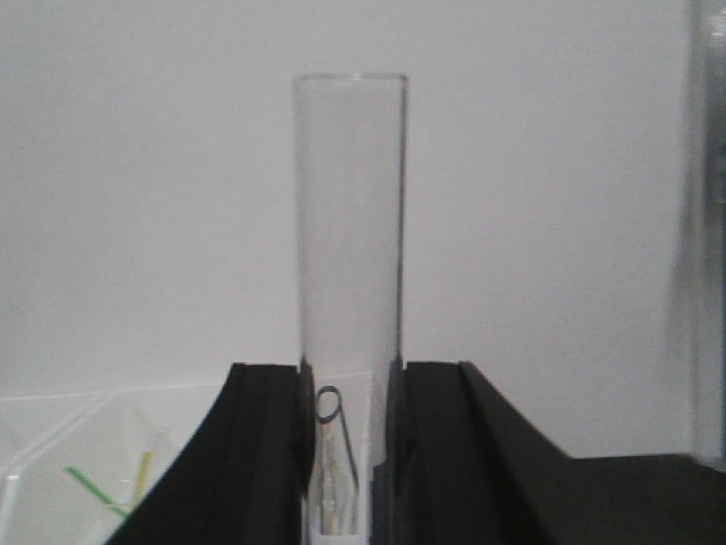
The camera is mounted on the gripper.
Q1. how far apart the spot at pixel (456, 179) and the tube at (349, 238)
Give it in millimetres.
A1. My estimate is 559 millimetres.

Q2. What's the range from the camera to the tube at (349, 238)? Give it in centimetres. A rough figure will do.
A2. It's about 11 centimetres away.

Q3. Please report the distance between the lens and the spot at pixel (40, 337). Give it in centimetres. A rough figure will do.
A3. 71 centimetres.

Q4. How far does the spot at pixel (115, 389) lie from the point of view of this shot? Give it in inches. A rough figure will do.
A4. About 28 inches.

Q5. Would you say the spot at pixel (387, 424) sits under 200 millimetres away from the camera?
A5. yes

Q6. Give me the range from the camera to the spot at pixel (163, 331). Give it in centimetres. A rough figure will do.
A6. Roughly 70 centimetres from the viewpoint.

